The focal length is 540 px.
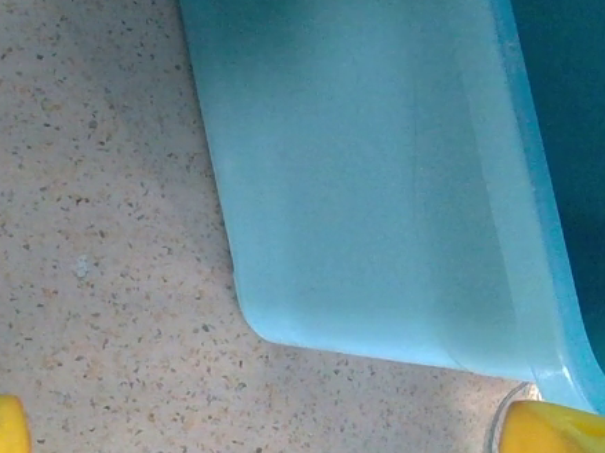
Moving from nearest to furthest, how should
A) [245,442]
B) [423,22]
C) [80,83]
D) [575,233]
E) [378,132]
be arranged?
[423,22] → [378,132] → [80,83] → [245,442] → [575,233]

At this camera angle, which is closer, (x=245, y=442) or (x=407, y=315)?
(x=407, y=315)

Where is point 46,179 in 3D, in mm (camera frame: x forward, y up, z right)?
(236, 22, -118)

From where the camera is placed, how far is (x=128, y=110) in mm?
269

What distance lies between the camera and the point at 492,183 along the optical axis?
0.492 feet

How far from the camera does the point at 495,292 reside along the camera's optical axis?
16.5 centimetres

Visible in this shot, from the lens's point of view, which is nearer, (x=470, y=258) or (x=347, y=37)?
(x=470, y=258)

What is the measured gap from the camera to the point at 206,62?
10.90 inches

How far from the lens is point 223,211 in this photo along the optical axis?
0.286 meters

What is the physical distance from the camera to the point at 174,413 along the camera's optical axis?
260 millimetres

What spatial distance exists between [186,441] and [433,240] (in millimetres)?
165

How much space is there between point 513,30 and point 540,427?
108 millimetres

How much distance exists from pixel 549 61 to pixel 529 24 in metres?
0.027

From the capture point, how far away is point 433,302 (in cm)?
18.6

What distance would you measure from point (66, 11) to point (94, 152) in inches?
2.81

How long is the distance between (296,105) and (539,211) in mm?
113

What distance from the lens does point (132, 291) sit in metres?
0.255

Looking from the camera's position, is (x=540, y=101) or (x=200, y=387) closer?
(x=200, y=387)

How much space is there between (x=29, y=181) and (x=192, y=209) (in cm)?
8.3

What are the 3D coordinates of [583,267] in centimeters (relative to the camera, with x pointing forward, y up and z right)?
(31.9, -2.4, 16.0)

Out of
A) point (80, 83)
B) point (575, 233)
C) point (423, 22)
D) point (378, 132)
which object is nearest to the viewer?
point (423, 22)

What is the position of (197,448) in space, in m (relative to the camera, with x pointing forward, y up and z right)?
(0.265, -0.112, -0.053)

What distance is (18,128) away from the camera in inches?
9.12
